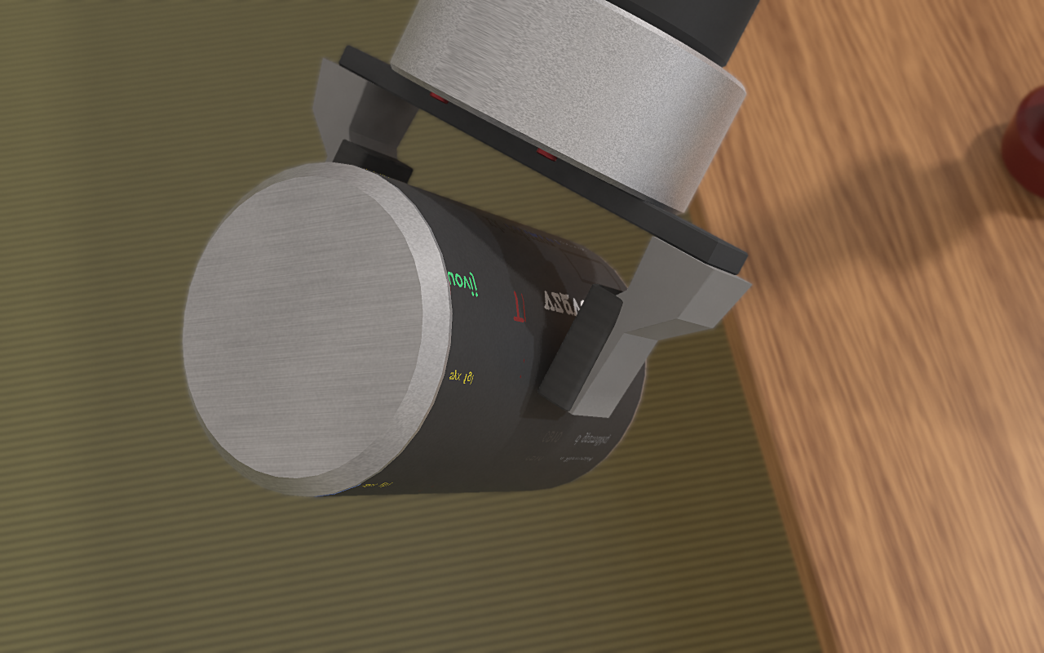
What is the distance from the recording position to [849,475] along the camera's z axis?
67.6 cm

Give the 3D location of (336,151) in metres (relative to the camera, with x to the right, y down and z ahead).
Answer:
(-0.048, -0.046, 0.337)

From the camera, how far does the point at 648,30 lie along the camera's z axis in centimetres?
27.7

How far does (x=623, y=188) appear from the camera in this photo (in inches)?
11.36

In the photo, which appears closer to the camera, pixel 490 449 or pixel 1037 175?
pixel 490 449

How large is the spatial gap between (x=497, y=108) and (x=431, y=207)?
0.03 m

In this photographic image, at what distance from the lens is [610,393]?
30.6cm

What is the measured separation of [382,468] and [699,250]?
8.4cm

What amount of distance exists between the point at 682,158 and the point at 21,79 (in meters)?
1.57

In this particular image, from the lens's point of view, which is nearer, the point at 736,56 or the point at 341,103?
the point at 341,103

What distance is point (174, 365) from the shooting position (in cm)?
147.0

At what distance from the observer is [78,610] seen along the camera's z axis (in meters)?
1.33

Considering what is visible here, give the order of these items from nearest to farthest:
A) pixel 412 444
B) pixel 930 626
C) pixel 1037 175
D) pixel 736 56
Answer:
pixel 412 444 < pixel 930 626 < pixel 1037 175 < pixel 736 56

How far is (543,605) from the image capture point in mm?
1336

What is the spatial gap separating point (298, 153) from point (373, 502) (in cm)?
48.1

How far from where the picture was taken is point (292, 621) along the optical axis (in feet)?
4.35

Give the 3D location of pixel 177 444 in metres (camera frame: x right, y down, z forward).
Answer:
(-0.380, 0.130, 1.422)

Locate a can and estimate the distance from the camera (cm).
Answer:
[388, 342], 26.8 cm
